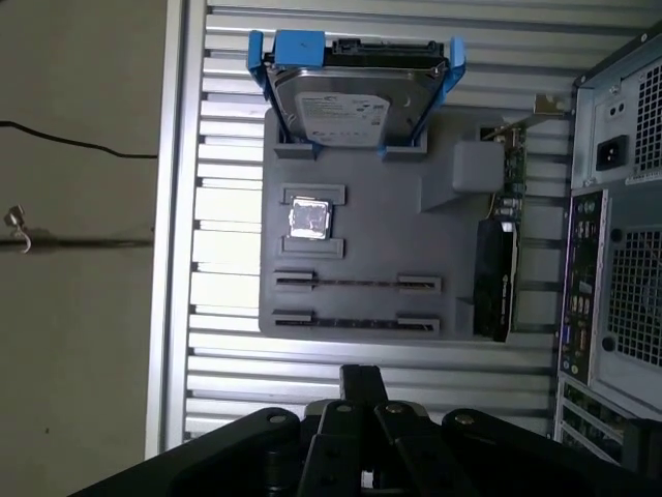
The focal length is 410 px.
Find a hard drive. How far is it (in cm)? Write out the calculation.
Location: (355, 93)
Edge pixels: (259, 85), (444, 95)
Size in pixels = √((444 − 259)² + (95 − 85)²) = 185 px
Real size ≈ 11.1 cm
Distance from the camera = focal length × real size ÷ size in pixels = 410 × 11.1 ÷ 185 = 24.6 cm
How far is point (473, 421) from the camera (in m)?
0.11
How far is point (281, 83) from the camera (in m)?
0.23
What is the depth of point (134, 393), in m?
1.21
